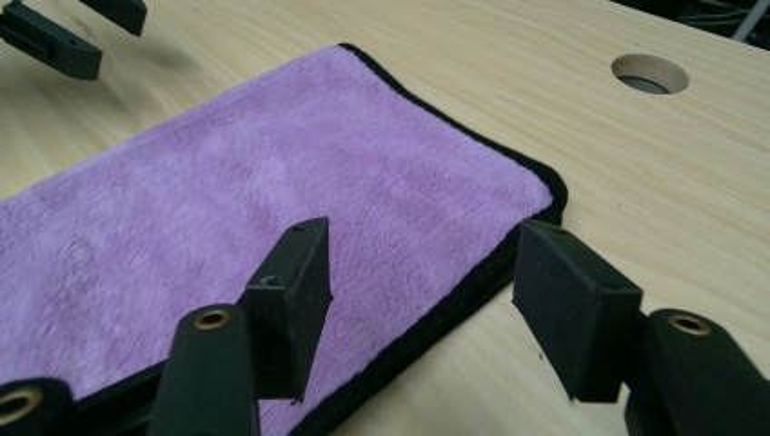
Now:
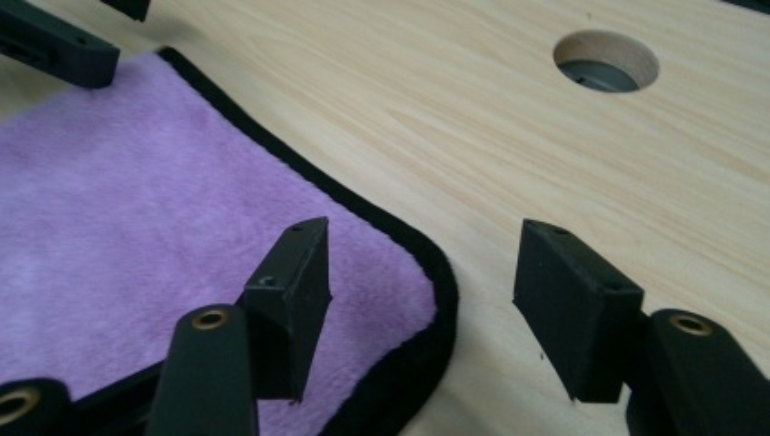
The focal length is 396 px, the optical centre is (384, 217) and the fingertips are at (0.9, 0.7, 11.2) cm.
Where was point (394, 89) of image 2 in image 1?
[499, 83]
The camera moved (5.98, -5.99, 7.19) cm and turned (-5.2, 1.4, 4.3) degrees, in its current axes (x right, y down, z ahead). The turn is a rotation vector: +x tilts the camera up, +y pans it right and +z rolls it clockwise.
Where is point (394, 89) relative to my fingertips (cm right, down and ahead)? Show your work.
In image 1: (499, 83)
Lens distortion: small
Corrected for the turn = (499, 83) rotated by (5.2, -1.4, -4.3) degrees = (481, 34)
Disparity in x = 481 − 394 = 87 px
Pixels from centre = 481 − 384 = 97 px
Depth = (focal length × move right − pixels from centre × move ahead) / disparity = (396 × 5.98 − 97 × 7.19) / 87 = (2368.08 − 697.43) / 87 = 1670.65 / 87 = 19.2 cm
Right of the camera = (x − centre x) × depth / focal length = (394 − 384) × 19.2 / 396 = 0.5 cm
Down from the camera = (y − centre y) × depth / focal length = (89 − 217) × 19.2 / 396 = -6.2 cm
Offset = (right, down, depth) − fingertips = (0.5, -6.2, 19.2) − (0.9, 0.7, 11.2) = (-0.4, -6.9, 8.0) cm
If I closed now, would that point be between the fingertips? no
